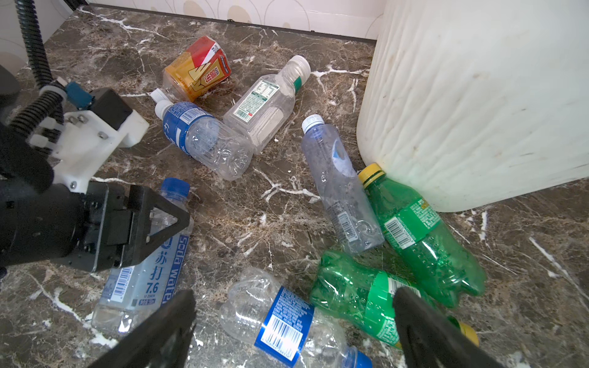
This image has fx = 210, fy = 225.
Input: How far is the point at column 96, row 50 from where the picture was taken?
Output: about 43.4 cm
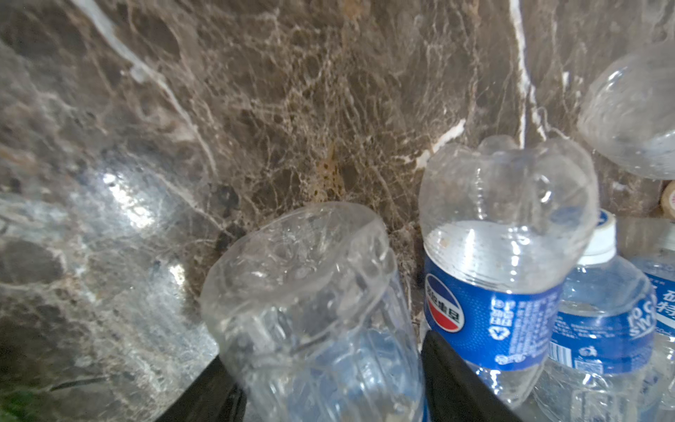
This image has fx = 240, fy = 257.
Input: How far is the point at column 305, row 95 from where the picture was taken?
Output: about 10.1 cm
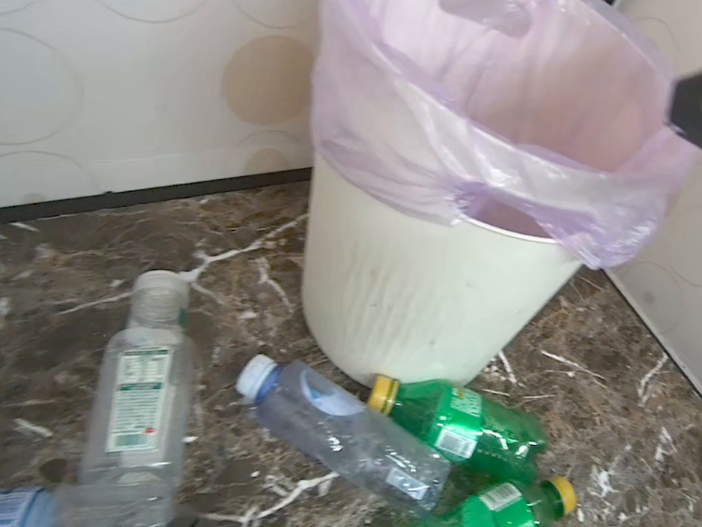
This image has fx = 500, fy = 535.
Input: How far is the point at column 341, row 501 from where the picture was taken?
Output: about 42.3 cm
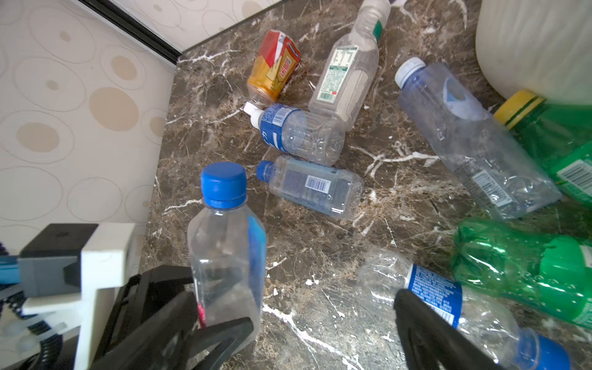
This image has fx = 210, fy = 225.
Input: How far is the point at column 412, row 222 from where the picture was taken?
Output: about 24.9 cm
